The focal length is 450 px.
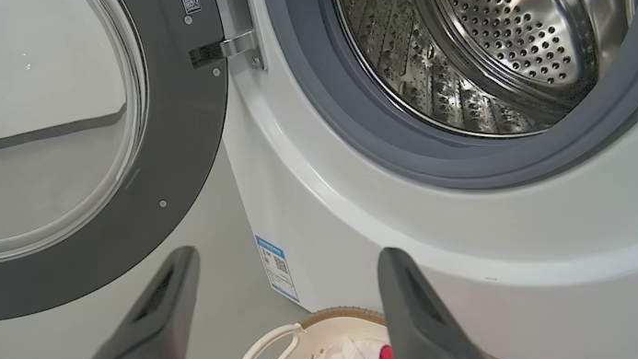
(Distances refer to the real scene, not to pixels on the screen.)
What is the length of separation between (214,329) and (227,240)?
0.770 ft

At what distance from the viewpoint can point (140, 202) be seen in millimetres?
463

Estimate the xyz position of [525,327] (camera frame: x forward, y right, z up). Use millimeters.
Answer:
(386, 169, -122)

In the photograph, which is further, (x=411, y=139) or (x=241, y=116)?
(x=241, y=116)

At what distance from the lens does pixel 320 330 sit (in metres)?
0.513

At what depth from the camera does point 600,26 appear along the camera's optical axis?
580 millimetres

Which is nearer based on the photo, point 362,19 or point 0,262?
point 0,262

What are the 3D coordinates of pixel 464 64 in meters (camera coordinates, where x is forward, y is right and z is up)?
(0.680, 0.209, 0.165)

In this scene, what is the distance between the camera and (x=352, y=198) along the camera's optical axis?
1.609 feet

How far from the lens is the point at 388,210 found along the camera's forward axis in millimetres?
463

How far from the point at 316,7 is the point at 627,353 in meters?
0.381

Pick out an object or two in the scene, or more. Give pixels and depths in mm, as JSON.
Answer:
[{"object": "washing machine", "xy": [605, 270], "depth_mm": 319}]

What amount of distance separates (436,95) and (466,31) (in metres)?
0.112

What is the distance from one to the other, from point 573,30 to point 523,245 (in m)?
0.375

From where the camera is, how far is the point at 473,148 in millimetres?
385

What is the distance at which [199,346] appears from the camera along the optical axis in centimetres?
67.7

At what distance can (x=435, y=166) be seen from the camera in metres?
0.396

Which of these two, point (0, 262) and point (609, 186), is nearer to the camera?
point (609, 186)
